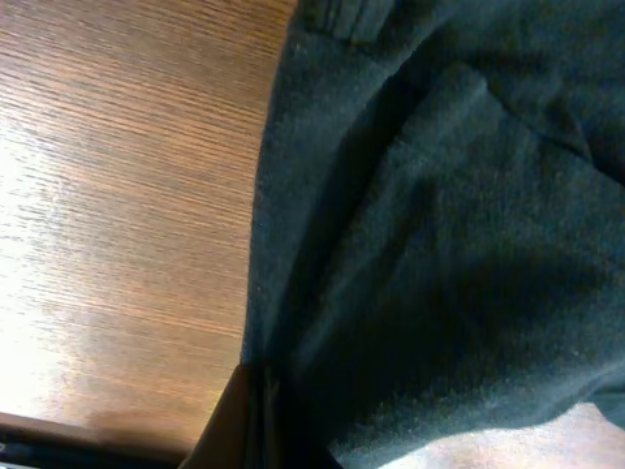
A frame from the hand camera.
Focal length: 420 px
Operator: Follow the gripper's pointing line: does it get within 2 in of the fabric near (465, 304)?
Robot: No
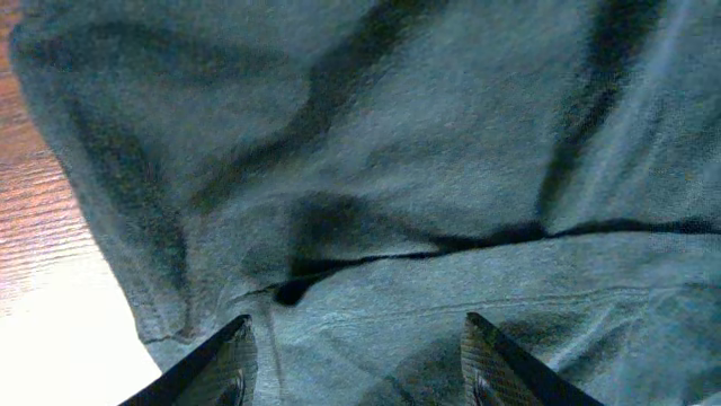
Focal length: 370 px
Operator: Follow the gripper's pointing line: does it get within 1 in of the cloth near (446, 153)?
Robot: No
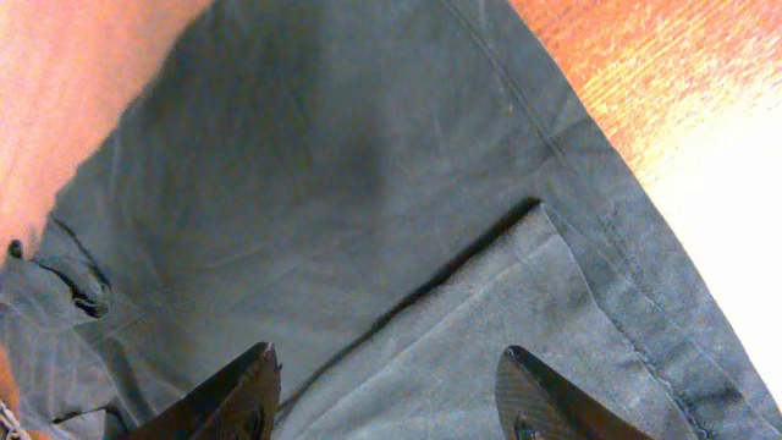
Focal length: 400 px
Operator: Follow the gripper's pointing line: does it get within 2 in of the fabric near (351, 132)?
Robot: Yes
